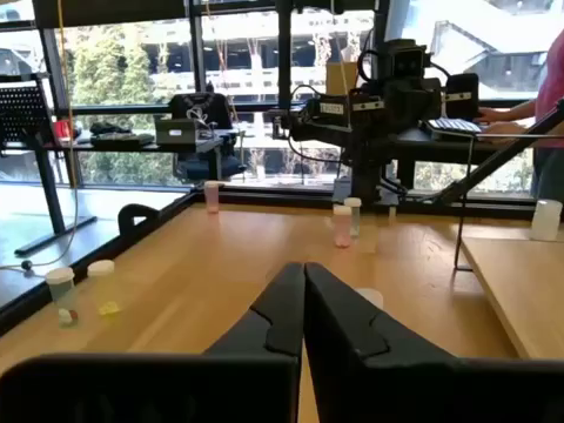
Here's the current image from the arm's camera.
[INFO] estimated 3D distance, the spot at (87, 174) to the spot at (166, 187): 0.80m.
[INFO] estimated 3D distance, the spot at (66, 105) to the spot at (502, 38): 3.41m.
[INFO] estimated 3D distance, the spot at (213, 53) to the spot at (113, 299): 3.01m.
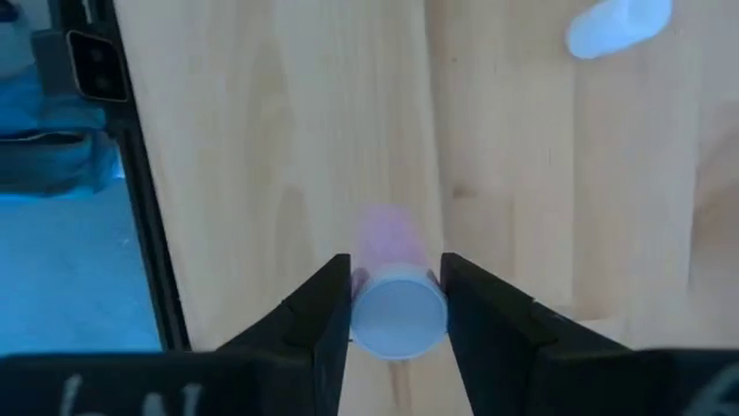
[INFO] estimated 3D distance, the spot at (102, 341) to the spot at (404, 395): 1.39m.
[INFO] estimated 3D distance, the spot at (447, 65) to the spot at (224, 297): 0.24m.
[INFO] estimated 3D distance, the spot at (109, 224) to the spot at (680, 83): 1.43m.
